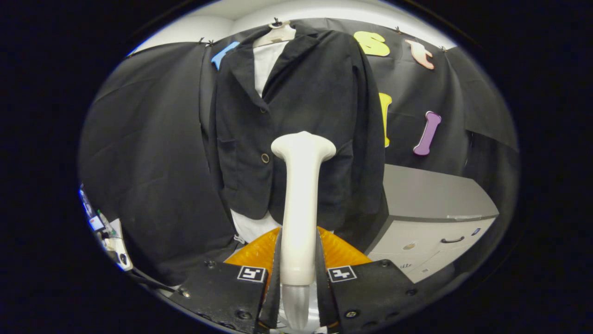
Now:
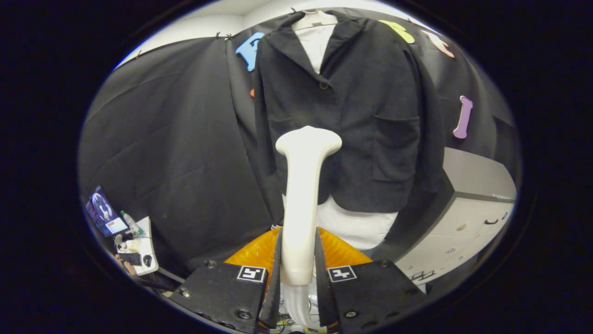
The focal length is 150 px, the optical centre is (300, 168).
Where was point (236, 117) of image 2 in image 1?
[201, 128]
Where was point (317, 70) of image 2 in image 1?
[260, 93]
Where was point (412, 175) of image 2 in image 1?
[347, 196]
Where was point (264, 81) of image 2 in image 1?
[217, 100]
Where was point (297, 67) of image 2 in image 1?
[242, 90]
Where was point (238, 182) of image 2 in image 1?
[199, 192]
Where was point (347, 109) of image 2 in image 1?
[280, 133]
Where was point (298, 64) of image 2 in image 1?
[242, 87]
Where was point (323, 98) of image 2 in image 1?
[260, 122]
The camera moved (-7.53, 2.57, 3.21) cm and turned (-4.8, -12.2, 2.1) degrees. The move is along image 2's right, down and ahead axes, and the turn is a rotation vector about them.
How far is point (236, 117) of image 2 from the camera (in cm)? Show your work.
In image 1: (201, 128)
Lens distortion: too large to triangulate
Estimated depth ≈ 97.3 cm
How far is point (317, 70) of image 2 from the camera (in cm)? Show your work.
In image 1: (260, 93)
Lens distortion: too large to triangulate
Estimated depth ≈ 26.4 cm
